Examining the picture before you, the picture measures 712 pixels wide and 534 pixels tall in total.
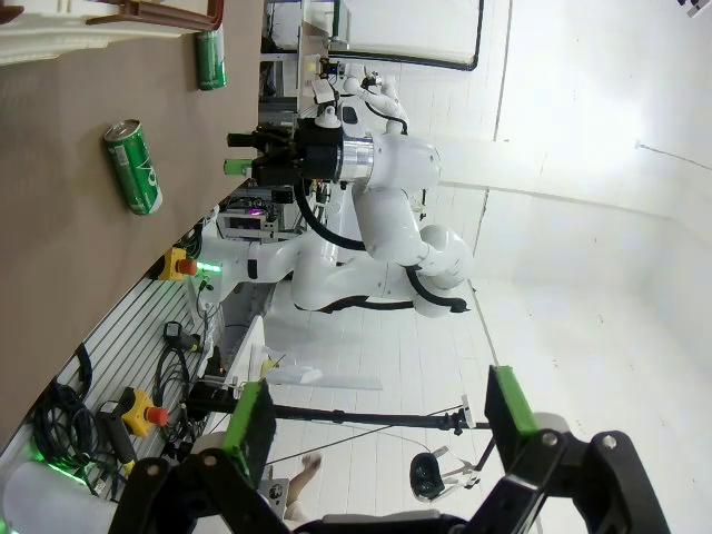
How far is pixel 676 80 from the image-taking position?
3535 mm

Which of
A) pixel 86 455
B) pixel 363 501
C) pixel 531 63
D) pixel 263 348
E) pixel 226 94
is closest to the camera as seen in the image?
pixel 86 455

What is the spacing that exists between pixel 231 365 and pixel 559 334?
3.944 metres

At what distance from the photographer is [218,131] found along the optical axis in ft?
2.690

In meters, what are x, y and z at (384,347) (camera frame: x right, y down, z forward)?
(0.265, 0.724, 3.890)

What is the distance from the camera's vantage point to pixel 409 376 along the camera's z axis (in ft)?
11.667

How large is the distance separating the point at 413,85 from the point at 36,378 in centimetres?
437.0

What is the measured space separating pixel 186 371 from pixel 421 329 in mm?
3324

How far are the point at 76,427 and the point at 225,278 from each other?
60.6cm

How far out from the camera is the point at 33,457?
0.420 m

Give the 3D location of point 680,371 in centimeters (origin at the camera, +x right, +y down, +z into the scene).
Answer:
(373.8, 112.8, 349.8)

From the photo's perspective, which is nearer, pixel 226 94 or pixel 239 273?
pixel 226 94

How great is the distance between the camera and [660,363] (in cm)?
363.4

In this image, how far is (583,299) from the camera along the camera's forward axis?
15.456ft

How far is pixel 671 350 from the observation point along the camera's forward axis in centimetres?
380.5

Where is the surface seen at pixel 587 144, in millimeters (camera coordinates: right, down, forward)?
(2761, -1549, 4114)

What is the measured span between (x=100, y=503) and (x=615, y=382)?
4.320m

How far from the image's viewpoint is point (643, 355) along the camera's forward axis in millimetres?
3769

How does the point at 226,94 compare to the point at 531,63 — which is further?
the point at 531,63

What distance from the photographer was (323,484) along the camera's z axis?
2.569m

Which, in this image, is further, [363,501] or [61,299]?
[363,501]

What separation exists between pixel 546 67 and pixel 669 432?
4024 millimetres

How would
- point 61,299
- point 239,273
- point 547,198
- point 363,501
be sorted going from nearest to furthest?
point 61,299, point 239,273, point 363,501, point 547,198
